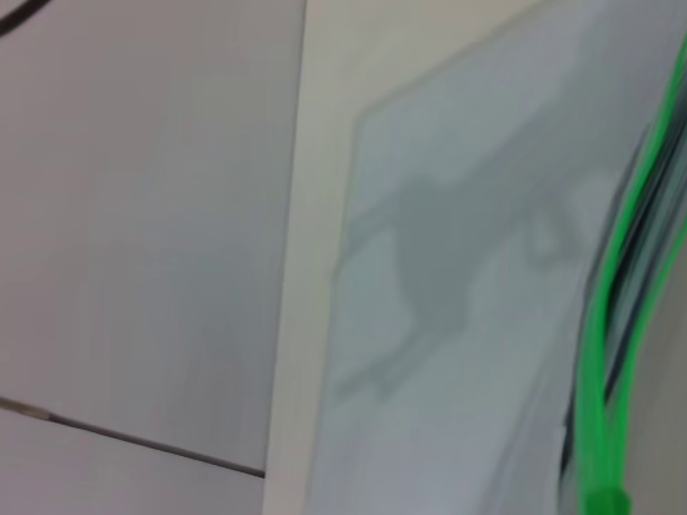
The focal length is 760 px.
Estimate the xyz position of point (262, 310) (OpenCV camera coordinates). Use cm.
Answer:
(-4.9, 3.2, 46.3)

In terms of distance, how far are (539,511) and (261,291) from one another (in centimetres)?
23.7

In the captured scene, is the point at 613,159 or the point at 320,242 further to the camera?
the point at 320,242

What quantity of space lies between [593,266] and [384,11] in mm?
282

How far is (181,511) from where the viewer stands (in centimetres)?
37.9

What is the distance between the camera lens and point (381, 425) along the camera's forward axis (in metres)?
0.359

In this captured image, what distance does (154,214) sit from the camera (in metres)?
0.431

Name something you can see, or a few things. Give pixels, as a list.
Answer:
- bag (639, 275)

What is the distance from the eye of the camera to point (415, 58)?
459 millimetres

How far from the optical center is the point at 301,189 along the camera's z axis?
510 mm

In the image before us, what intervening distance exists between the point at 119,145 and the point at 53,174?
48 mm

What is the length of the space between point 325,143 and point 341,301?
0.132 meters

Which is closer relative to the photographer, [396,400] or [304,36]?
[396,400]

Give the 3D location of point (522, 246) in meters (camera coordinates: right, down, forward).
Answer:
(0.076, -0.005, 0.329)

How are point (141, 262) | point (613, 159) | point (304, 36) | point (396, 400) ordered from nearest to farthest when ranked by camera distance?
point (613, 159) < point (396, 400) < point (141, 262) < point (304, 36)

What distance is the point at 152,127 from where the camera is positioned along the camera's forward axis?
453 millimetres

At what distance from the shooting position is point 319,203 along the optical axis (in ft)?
1.589

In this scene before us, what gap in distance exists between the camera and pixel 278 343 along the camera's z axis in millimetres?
461
